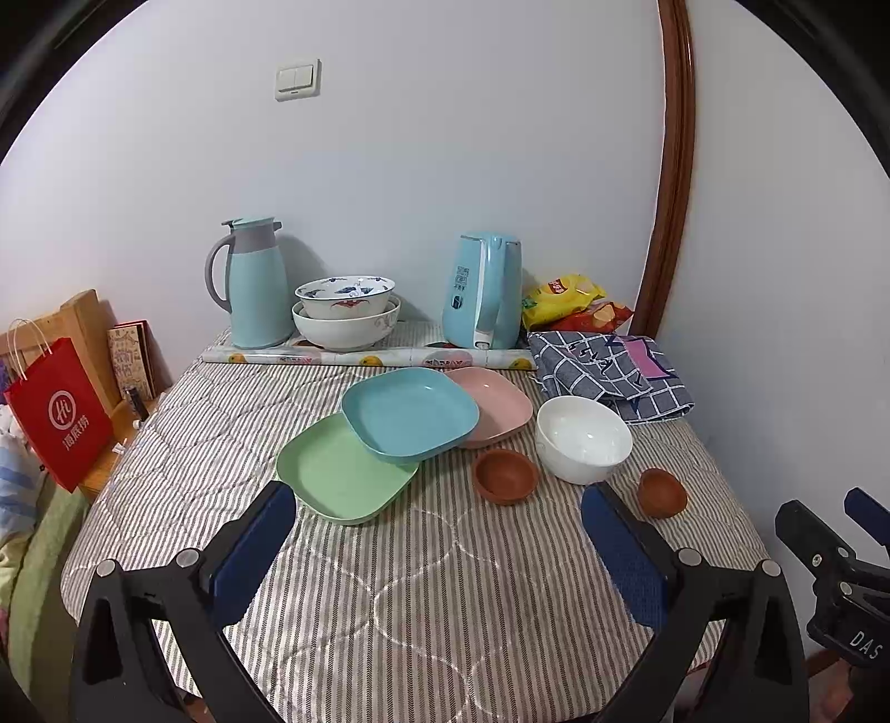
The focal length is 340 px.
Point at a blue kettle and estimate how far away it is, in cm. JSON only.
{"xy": [483, 305], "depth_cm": 49.6}
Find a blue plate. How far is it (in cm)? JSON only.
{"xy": [409, 415], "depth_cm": 40.6}
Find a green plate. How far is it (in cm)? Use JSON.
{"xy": [341, 480], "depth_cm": 35.5}
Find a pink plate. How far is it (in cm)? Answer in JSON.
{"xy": [505, 407], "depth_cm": 47.7}
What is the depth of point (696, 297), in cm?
56.1
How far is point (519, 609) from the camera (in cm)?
25.0
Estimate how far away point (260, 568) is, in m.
0.078
